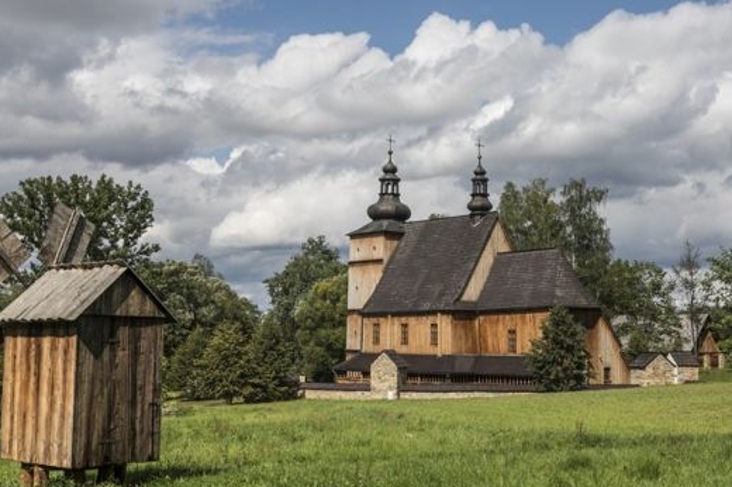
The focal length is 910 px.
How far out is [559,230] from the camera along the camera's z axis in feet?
250

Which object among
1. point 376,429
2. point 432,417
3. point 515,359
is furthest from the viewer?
point 515,359

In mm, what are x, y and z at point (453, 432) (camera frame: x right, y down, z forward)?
(2225, 4786, 22777)

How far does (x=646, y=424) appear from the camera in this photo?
81.5ft

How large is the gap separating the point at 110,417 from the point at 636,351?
7032 cm

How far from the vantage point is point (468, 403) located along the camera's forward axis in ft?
135

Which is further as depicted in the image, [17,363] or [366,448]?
[366,448]

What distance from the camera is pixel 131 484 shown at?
13.4 m

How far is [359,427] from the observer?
25.4 meters

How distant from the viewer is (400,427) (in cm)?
2529

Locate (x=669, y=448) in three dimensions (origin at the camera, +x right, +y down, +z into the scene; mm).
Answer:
(5417, 3657, 15985)

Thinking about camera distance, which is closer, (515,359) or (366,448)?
(366,448)

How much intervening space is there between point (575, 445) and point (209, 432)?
10.8 m

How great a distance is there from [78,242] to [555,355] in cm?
4006

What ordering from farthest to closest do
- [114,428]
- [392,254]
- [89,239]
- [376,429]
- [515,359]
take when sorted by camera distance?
[392,254], [515,359], [376,429], [89,239], [114,428]

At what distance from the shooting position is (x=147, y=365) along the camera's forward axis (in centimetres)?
1366

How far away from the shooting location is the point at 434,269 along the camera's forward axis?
6537 centimetres

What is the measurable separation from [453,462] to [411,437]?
649 centimetres

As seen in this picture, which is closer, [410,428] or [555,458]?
[555,458]

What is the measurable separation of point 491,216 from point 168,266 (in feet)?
91.8

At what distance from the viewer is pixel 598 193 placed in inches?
3001

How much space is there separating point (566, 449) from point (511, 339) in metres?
42.7

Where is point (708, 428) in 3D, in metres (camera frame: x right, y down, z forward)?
(8.76, 4.73, 22.86)
